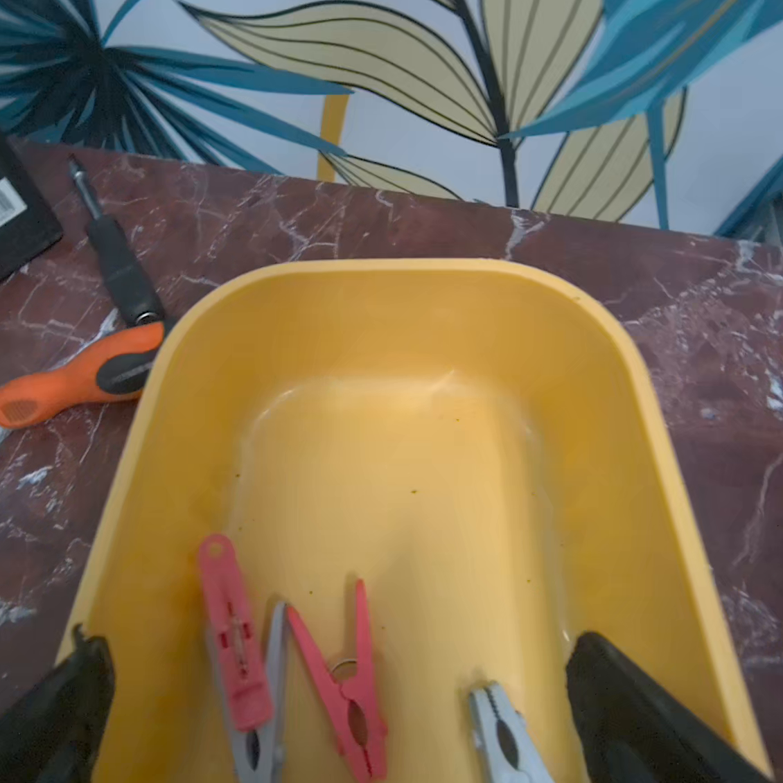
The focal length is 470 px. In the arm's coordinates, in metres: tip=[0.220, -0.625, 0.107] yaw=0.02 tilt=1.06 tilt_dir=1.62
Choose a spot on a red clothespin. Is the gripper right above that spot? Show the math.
Red clothespin: pixel (233, 635)
Going straight down, the gripper lands at: (356, 680)
Gap right in the image ≈ -0.043 m
Gap up in the image ≈ 0.013 m
Image right, in the arm's axes = (cos(yaw), sin(yaw)) = (cos(0.02), sin(0.02)) = (1.000, 0.020)
Image up, in the arm's axes = (-sin(yaw), cos(yaw)) = (-0.020, 1.000)
Move = gap right × image right + gap up × image up = -0.043 × (1.000, 0.020) + 0.013 × (-0.020, 1.000) = (-0.043, 0.012) m
Target = tip + move = (0.220, -0.625) + (-0.043, 0.012) = (0.177, -0.613) m
Length of the move = √((-0.043)² + 0.012²) = 0.045 m
Lined up (within 0.02 m)? 0.045 ≥ 0.02, so no
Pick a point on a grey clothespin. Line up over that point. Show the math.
Grey clothespin: pixel (269, 732)
Going straight down, the gripper lands at: (356, 680)
Gap right in the image ≈ -0.028 m
Gap up in the image ≈ -0.013 m
Image right, in the arm's axes = (cos(yaw), sin(yaw)) = (cos(0.02), sin(0.02)) = (1.000, 0.020)
Image up, in the arm's axes = (-sin(yaw), cos(yaw)) = (-0.020, 1.000)
Move = gap right × image right + gap up × image up = -0.028 × (1.000, 0.020) + (-0.013) × (-0.020, 1.000) = (-0.028, -0.014) m
Target = tip + move = (0.220, -0.625) + (-0.028, -0.014) = (0.192, -0.639) m
Length of the move = √((-0.028)² + (-0.014)²) = 0.031 m
Lined up before moving (within 0.02 m)? 0.031 ≥ 0.02, so no
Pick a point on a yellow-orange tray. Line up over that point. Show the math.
Yellow-orange tray: pixel (368, 268)
Going straight down, the gripper lands at: (356, 680)
Gap right in the image ≈ 0.009 m
Gap up in the image ≈ 0.125 m
Image right, in the arm's axes = (cos(yaw), sin(yaw)) = (cos(0.02), sin(0.02)) = (1.000, 0.020)
Image up, in the arm's axes = (-sin(yaw), cos(yaw)) = (-0.020, 1.000)
Move = gap right × image right + gap up × image up = 0.009 × (1.000, 0.020) + 0.125 × (-0.020, 1.000) = (0.006, 0.125) m
Target = tip + move = (0.220, -0.625) + (0.006, 0.125) = (0.226, -0.500) m
Length of the move = √(0.006² + 0.125²) = 0.125 m
Lined up before moving (within 0.02 m)? 0.125 ≥ 0.02, so no
